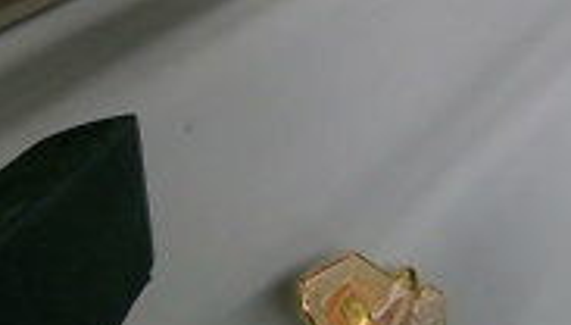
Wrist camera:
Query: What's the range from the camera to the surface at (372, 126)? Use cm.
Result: 16.5
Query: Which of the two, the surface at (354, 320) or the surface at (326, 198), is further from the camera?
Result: surface at (326, 198)
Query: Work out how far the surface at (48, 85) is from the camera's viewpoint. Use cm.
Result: 16.0
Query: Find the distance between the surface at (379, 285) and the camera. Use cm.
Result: 13.5
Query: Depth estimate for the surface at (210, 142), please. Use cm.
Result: 15.8
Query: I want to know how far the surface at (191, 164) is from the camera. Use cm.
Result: 15.5
